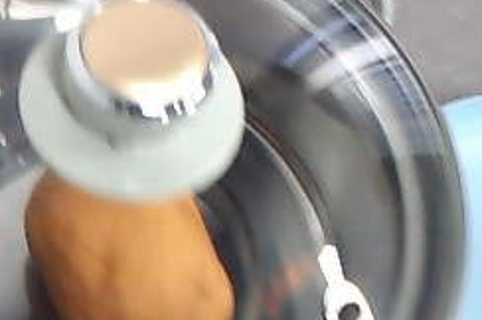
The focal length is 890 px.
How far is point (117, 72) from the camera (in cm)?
26.1
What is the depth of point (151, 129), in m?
0.265
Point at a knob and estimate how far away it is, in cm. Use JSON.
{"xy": [133, 93], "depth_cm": 25.8}
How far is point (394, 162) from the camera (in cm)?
34.7
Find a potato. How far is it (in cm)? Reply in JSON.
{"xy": [129, 275], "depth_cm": 31.6}
